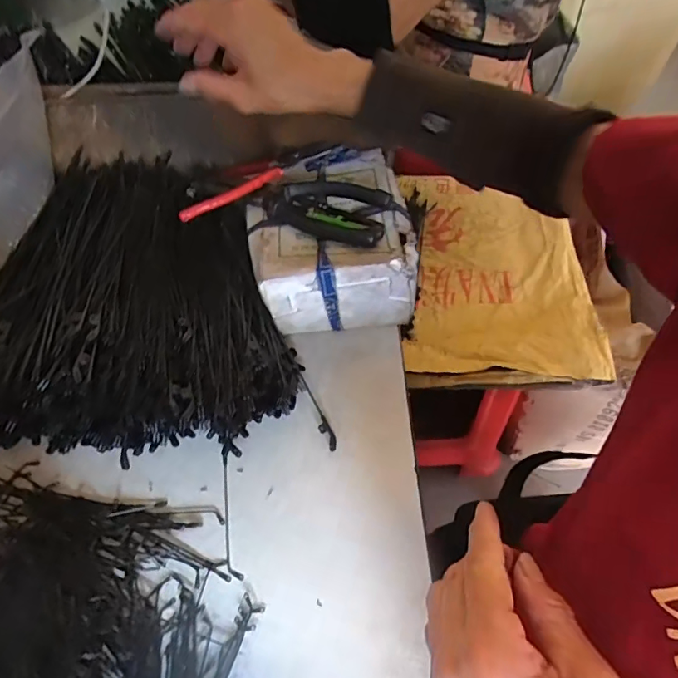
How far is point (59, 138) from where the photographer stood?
16.95 inches

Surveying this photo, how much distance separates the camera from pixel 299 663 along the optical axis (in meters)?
0.301

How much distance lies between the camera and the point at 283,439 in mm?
374

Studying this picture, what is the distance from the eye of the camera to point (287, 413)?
380 millimetres

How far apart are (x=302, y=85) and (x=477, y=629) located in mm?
364

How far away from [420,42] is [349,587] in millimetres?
805

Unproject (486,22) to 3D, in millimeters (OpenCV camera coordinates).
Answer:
(223, -478, 730)

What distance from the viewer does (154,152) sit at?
450 mm

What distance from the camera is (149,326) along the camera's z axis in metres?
0.361

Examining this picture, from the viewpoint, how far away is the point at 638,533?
0.226m

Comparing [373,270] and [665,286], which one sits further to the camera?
[373,270]

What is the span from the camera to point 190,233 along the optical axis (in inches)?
15.63

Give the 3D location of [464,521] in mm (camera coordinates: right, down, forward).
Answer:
(148, 215, 570)

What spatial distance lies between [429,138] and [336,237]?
4.11 inches

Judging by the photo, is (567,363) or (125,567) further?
(567,363)

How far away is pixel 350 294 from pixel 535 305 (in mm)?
398

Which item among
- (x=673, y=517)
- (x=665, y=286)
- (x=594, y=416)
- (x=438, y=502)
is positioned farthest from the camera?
(x=438, y=502)

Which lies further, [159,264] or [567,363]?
[567,363]

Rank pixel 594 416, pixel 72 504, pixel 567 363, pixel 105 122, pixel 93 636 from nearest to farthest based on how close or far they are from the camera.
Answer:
pixel 93 636 < pixel 72 504 < pixel 105 122 < pixel 567 363 < pixel 594 416

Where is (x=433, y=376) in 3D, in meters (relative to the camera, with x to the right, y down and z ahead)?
(0.123, 0.049, 0.631)

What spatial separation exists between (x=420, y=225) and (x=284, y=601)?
1.927 ft

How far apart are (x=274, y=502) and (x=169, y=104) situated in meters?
0.348

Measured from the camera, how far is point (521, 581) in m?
0.231
